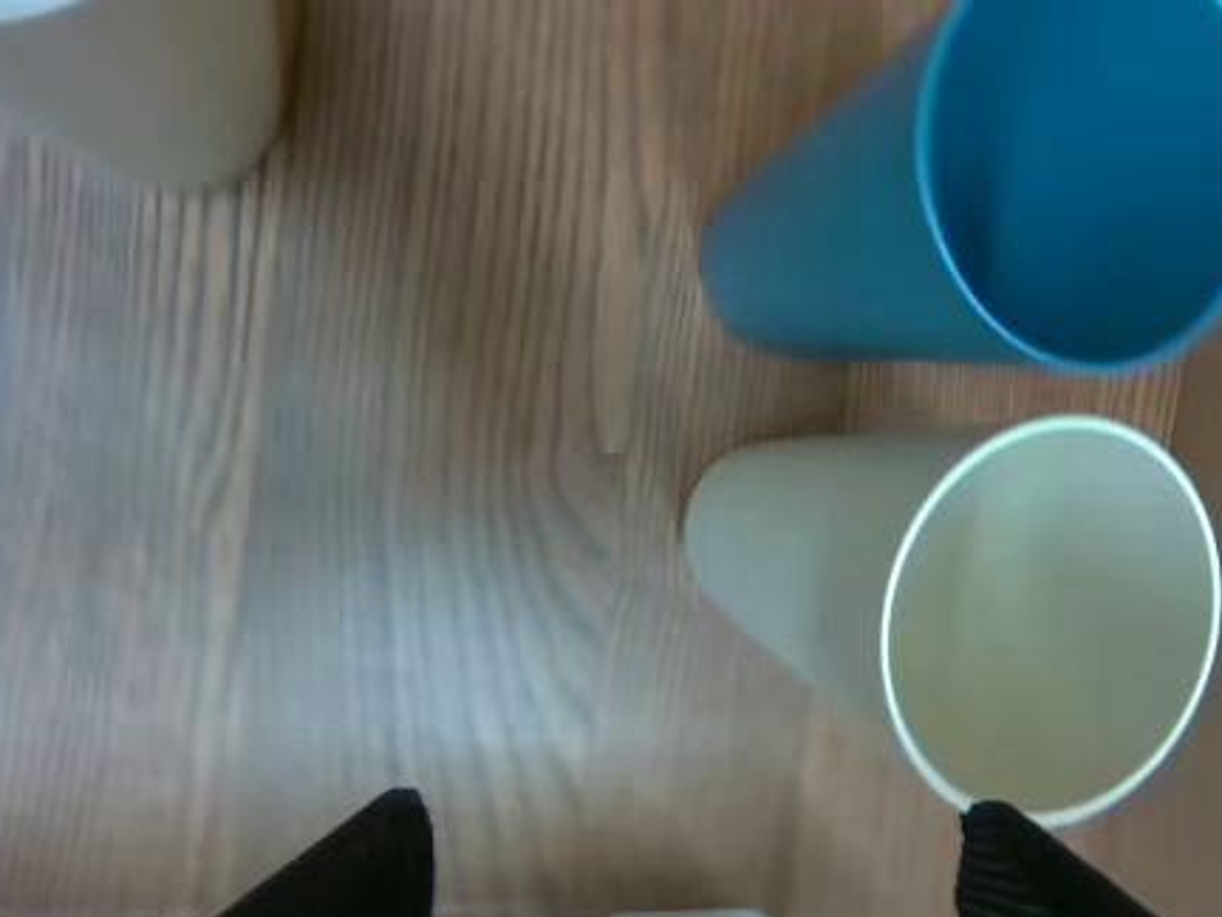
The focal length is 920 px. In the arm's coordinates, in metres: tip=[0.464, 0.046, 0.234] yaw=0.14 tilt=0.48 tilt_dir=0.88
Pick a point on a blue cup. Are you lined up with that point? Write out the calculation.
Blue cup: pixel (1005, 213)
Going straight down, the gripper lands at: (451, 518)
Offset right in the picture ≈ 0.155 m
Offset up in the picture ≈ 0.098 m
Picture right, in the arm's axes = (cos(yaw), sin(yaw)) = (cos(0.14), sin(0.14)) = (0.990, 0.140)
Picture up, in the arm's axes = (-sin(yaw), cos(yaw)) = (-0.140, 0.990)
Move = offset right × picture right + offset up × picture up = 0.155 × (0.990, 0.140) + 0.098 × (-0.140, 0.990) = (0.140, 0.119) m
New position = tip + move = (0.464, 0.046) + (0.140, 0.119) = (0.604, 0.165) m
Length of the move = √(0.140² + 0.119²) = 0.184 m
Lined up (within 0.02 m)? 0.184 ≥ 0.02, so no
